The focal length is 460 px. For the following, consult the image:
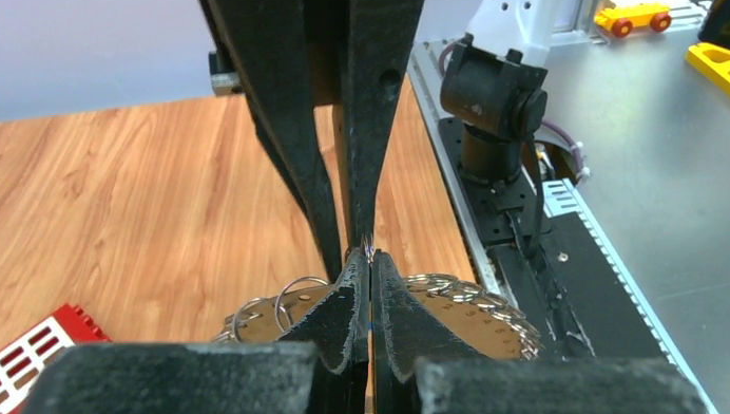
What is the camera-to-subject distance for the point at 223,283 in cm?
43.1

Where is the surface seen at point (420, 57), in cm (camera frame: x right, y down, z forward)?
(8.4, -22.6, 69.0)

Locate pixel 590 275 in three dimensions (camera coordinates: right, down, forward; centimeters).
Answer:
(20.1, 6.1, 40.1)

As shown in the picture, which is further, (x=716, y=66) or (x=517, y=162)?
(x=716, y=66)

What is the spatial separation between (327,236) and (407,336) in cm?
8.5

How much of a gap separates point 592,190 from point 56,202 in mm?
597

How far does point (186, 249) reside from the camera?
463 millimetres

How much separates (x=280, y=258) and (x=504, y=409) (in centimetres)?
42.6

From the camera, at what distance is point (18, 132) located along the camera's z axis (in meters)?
0.63

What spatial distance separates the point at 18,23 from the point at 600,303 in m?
0.79

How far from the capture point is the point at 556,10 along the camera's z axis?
0.37 metres

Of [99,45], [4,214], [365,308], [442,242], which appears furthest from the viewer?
[99,45]

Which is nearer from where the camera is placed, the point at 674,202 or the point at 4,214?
the point at 674,202

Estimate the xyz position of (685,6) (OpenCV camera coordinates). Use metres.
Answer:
(0.532, -0.332, 0.737)

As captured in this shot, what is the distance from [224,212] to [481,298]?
15.18 inches

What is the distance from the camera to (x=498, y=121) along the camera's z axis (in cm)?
39.3

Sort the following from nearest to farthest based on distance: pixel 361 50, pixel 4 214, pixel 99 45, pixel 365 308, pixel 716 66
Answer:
pixel 365 308
pixel 361 50
pixel 4 214
pixel 716 66
pixel 99 45

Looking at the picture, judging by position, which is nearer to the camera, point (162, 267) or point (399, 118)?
point (162, 267)

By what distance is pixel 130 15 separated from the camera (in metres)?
0.64

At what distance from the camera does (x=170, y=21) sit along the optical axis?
2.134 feet

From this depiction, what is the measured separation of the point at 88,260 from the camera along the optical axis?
46.3 centimetres

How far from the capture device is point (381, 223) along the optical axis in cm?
46.7

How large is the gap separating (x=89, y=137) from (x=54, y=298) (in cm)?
26.3
